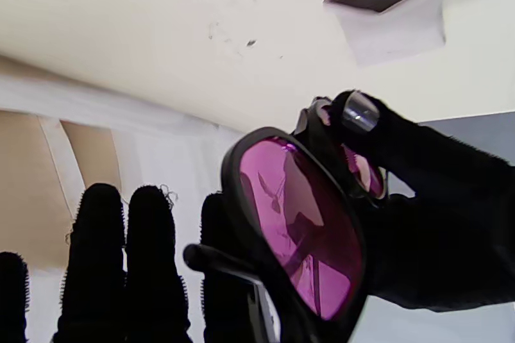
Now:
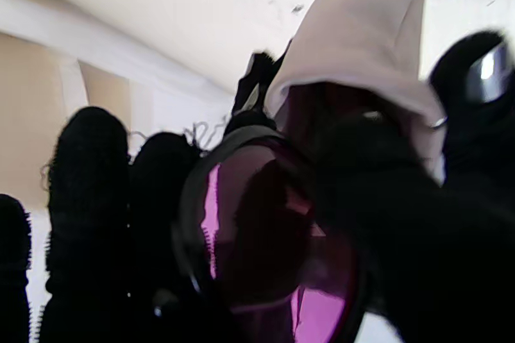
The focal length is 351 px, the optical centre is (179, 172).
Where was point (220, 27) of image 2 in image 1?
[185, 68]
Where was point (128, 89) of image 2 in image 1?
[111, 138]
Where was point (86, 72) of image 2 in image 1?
[68, 130]
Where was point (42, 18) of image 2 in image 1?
[20, 89]
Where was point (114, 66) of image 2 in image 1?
[94, 120]
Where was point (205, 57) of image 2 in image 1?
[178, 95]
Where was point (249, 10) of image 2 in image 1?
[208, 50]
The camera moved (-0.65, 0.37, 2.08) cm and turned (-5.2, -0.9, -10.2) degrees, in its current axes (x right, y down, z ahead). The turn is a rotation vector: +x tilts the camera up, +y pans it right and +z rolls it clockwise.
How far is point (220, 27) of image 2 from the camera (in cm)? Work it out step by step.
In image 1: (185, 68)
Lens distortion: small
Corrected for the turn = (185, 68) rotated by (5.2, 0.9, 10.2) degrees = (213, 36)
Parallax in y = 36 − 27 = 9 px, too small to triangulate
Estimated depth ≈ 45.2 cm
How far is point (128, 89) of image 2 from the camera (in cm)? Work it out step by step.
In image 1: (111, 138)
Lens distortion: small
Corrected for the turn = (111, 138) rotated by (5.2, 0.9, 10.2) degrees = (126, 95)
Parallax in y = 95 − 89 = 6 px, too small to triangulate
Estimated depth ≈ 53.6 cm
